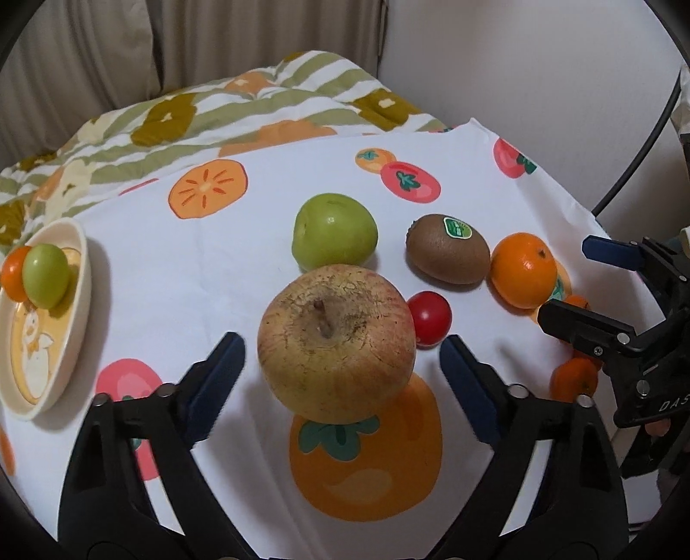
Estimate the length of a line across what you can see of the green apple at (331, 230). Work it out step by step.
True size: about 5.0 cm
Endpoints: (293, 235), (376, 225)
Size in the image = sqrt((376 - 293)^2 + (235 - 225)^2) = 84 px
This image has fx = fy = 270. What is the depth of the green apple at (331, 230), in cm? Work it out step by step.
Depth = focal length * true size / size in the image = 270 * 5.0 / 84 = 16.1 cm
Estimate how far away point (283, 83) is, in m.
0.811
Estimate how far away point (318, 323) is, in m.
0.100
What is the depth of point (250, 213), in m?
0.202
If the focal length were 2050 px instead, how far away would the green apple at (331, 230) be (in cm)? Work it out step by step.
Depth = focal length * true size / size in the image = 2050 * 5.0 / 84 = 122.0 cm
